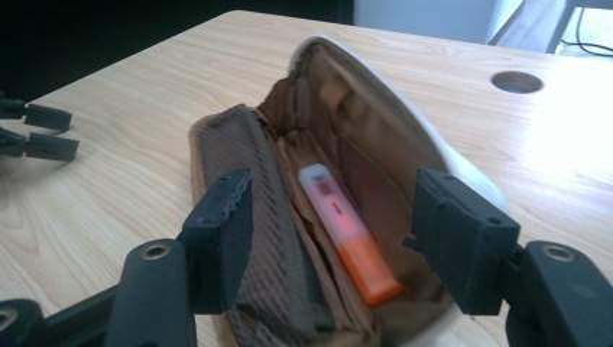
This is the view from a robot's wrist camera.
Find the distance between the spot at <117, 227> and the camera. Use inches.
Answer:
10.1
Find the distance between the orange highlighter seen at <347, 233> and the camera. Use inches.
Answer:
8.0
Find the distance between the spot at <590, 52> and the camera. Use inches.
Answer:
59.7
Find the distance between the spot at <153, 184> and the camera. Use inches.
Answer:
11.4
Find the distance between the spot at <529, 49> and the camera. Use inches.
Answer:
64.4
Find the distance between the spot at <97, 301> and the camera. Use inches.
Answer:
2.4
